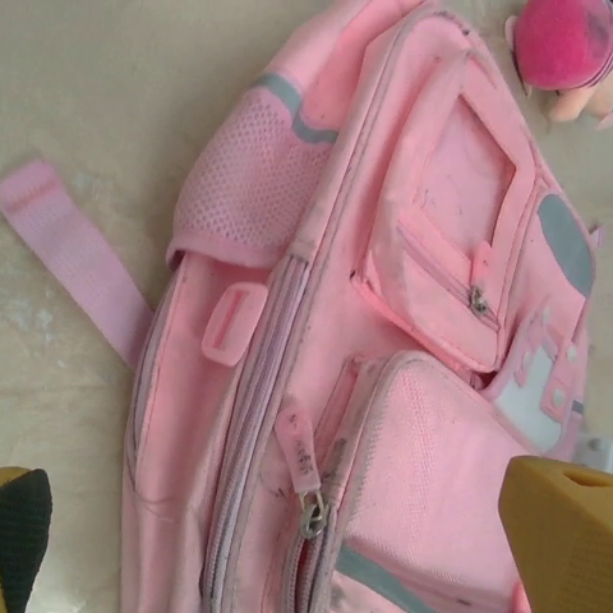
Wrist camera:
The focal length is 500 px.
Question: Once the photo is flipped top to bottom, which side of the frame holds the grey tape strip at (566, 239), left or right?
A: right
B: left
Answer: A

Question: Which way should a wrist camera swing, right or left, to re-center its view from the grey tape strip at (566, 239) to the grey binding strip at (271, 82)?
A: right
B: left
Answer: B

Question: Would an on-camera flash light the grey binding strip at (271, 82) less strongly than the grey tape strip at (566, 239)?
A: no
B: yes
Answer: A

